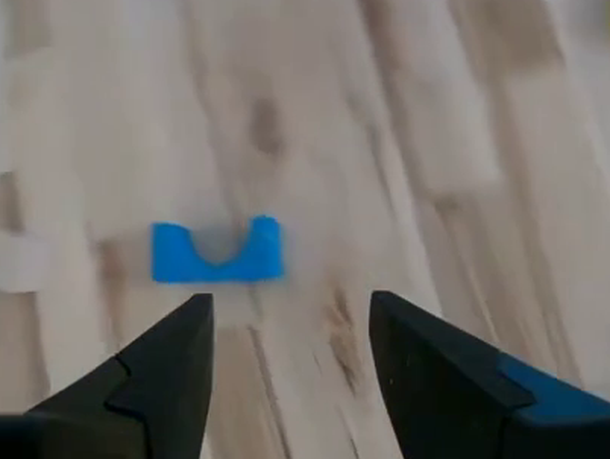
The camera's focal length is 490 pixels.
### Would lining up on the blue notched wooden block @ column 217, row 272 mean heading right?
no

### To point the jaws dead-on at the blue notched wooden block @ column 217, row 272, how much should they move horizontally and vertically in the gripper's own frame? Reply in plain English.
In the gripper's own frame, pointing the fingers straight at the blue notched wooden block @ column 217, row 272 calls for a shift of 2.8cm to the left and 5.8cm down.

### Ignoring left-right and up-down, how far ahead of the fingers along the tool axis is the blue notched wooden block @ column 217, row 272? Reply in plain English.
The fingertips would draw even with the blue notched wooden block @ column 217, row 272 after a forward move of 14.0cm.

